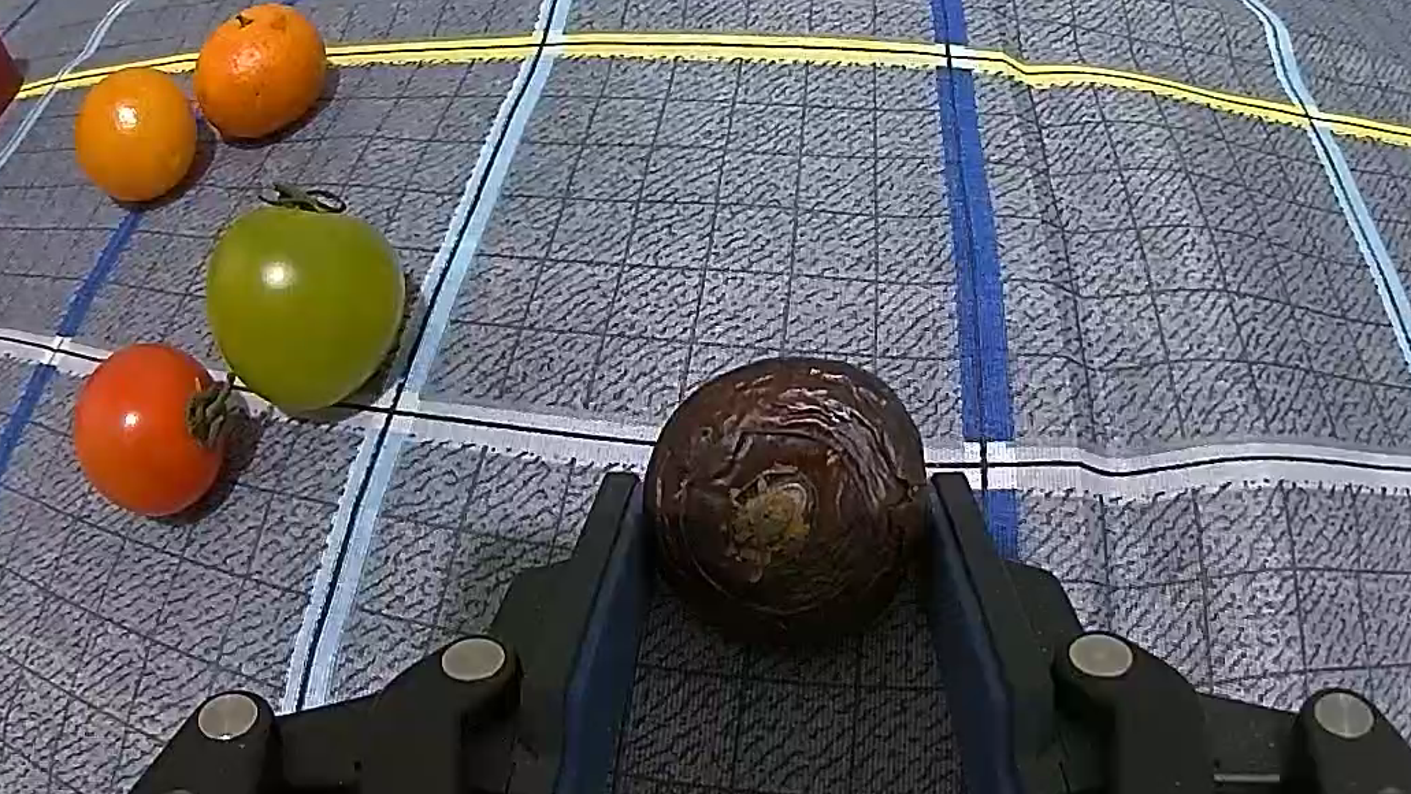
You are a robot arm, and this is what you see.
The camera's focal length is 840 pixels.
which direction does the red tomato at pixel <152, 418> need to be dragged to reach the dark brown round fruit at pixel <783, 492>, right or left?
right
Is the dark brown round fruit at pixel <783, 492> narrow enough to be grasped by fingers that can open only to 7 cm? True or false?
True
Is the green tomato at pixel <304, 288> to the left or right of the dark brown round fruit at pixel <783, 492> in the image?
left
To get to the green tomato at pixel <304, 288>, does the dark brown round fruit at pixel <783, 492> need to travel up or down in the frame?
up
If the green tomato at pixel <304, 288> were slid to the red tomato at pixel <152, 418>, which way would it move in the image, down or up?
down
